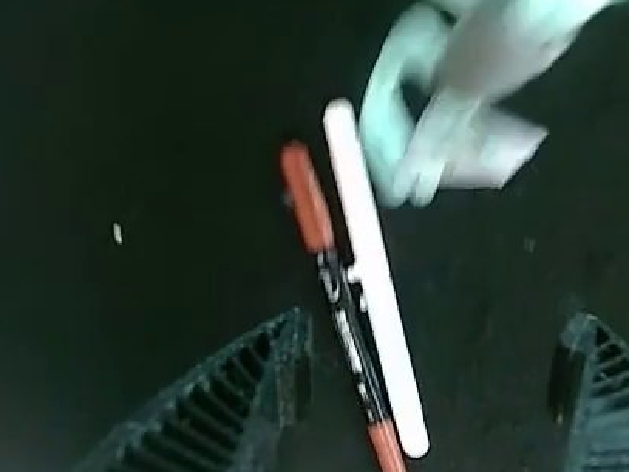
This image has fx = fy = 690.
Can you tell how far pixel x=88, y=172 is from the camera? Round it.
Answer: approximately 0.28 m
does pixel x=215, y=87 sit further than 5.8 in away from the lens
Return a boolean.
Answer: true
